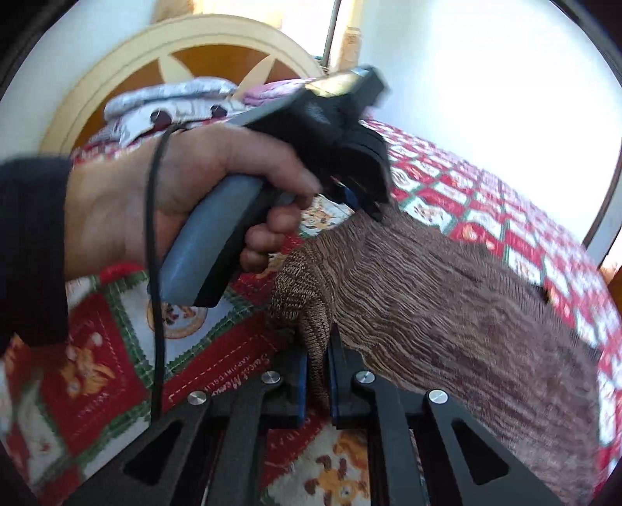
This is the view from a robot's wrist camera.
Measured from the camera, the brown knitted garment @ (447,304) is 7 inches away.
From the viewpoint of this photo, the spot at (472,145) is 56 inches away.
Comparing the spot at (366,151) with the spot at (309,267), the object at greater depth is the spot at (309,267).
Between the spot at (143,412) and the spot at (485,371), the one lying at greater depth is the spot at (485,371).
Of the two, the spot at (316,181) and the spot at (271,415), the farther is the spot at (316,181).
